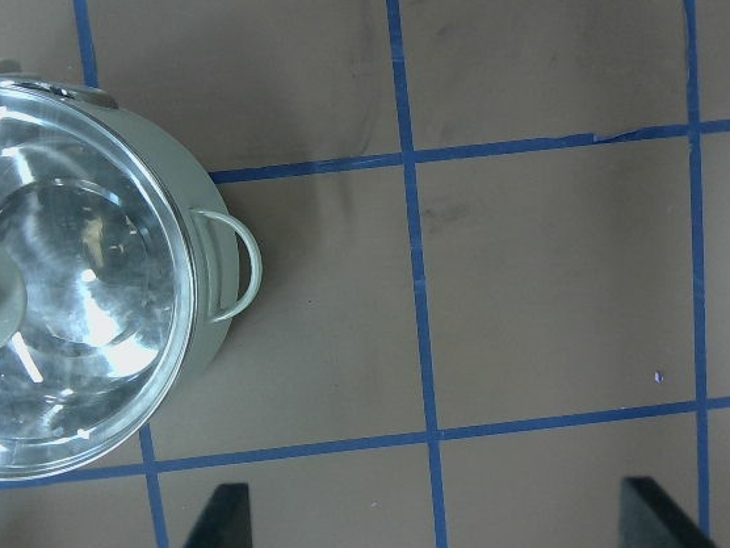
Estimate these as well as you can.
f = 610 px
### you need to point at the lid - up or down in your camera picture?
up

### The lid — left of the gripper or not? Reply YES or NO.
YES

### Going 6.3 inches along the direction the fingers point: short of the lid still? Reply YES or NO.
YES

